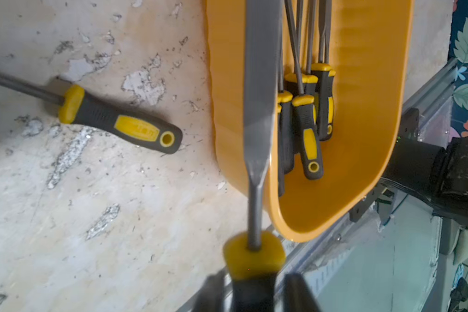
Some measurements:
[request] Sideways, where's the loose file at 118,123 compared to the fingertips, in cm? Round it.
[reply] Close to 7 cm to the left.
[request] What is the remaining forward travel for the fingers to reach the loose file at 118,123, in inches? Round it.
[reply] Still 3 in.
